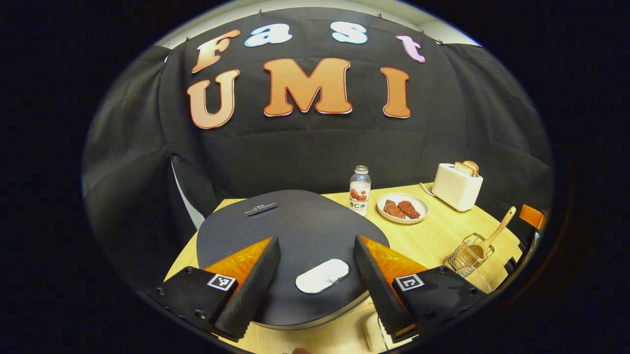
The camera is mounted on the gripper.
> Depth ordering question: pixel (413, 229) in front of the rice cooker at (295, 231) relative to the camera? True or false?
False
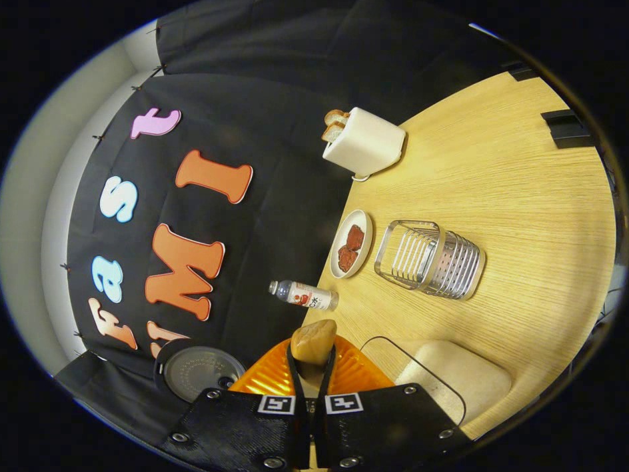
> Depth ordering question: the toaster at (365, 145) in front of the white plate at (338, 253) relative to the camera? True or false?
True
